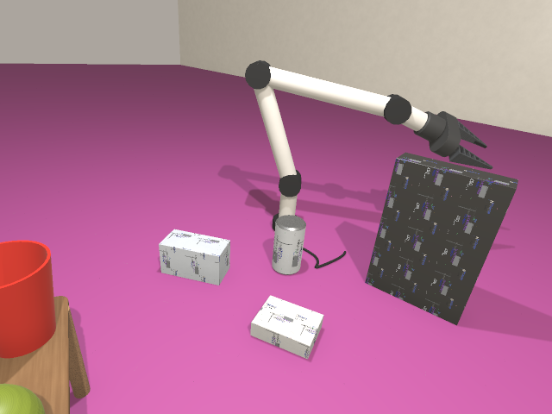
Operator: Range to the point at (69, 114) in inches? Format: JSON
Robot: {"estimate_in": 74.4}
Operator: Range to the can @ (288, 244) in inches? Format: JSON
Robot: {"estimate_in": 28.2}
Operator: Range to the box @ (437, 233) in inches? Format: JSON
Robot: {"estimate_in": 24.4}
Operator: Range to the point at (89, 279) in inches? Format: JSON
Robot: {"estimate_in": 27.2}
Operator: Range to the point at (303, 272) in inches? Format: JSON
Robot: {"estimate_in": 30.2}
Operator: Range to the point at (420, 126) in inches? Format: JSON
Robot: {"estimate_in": 29.7}
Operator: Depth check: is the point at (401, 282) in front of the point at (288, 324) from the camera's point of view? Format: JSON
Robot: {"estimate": false}
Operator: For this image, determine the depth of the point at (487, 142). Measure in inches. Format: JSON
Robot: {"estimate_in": 82.2}
